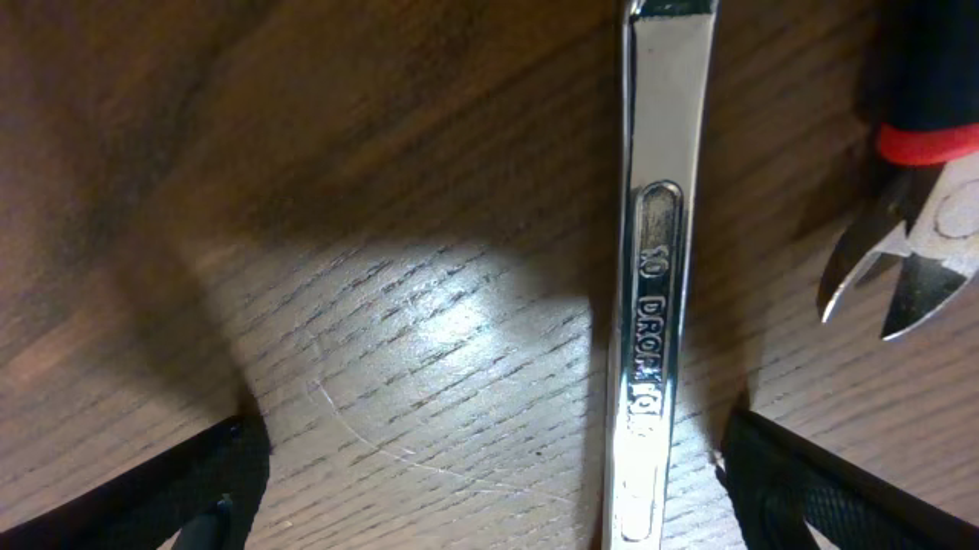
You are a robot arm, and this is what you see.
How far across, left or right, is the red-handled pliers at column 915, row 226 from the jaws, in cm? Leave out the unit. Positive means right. +5.7
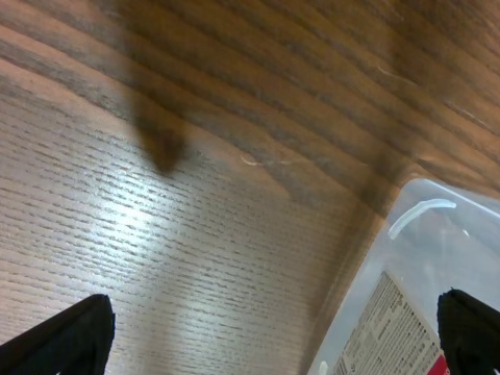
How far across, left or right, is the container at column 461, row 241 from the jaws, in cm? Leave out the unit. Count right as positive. +10.0
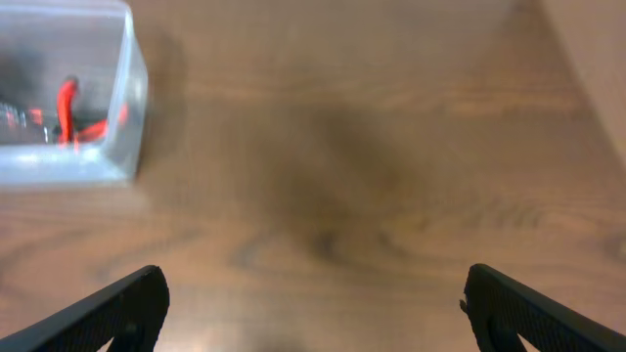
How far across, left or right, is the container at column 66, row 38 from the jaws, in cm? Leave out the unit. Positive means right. -29.0
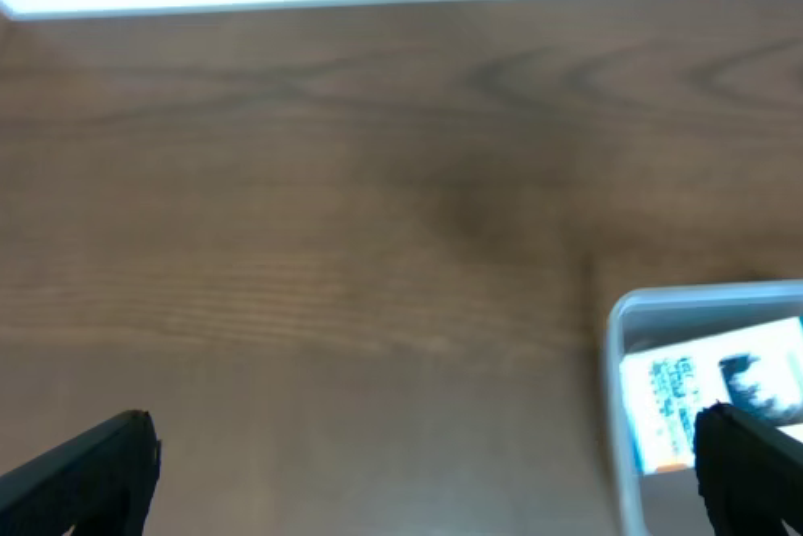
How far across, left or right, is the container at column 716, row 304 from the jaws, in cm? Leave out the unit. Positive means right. +16.7
